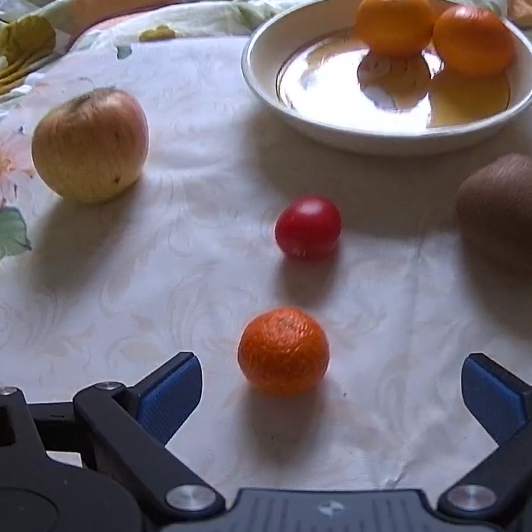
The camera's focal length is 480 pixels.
1. Give an estimate of the distance between the yellow-red apple at (90, 145) and the cream bowl at (451, 134).
(A) 112 millimetres
(B) 189 millimetres
(C) 67 millimetres
(D) 317 millimetres
B
2. Can I get the width of the small mandarin?
(A) 36 millimetres
(B) 18 millimetres
(C) 71 millimetres
(D) 9 millimetres
A
3. Which one is deeper in the image, the small mandarin or the cream bowl?
(A) the cream bowl
(B) the small mandarin
A
4. Compute the depth of the kiwi in camera coordinates.
(A) 201 millimetres
(B) 333 millimetres
(C) 552 millimetres
(D) 121 millimetres
A
5. depth from camera for the yellow-red apple
(A) 229 millimetres
(B) 489 millimetres
A
